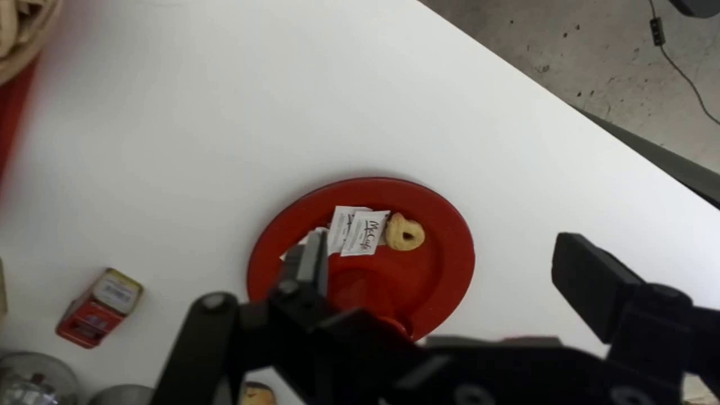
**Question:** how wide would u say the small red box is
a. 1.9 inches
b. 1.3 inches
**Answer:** a. 1.9 inches

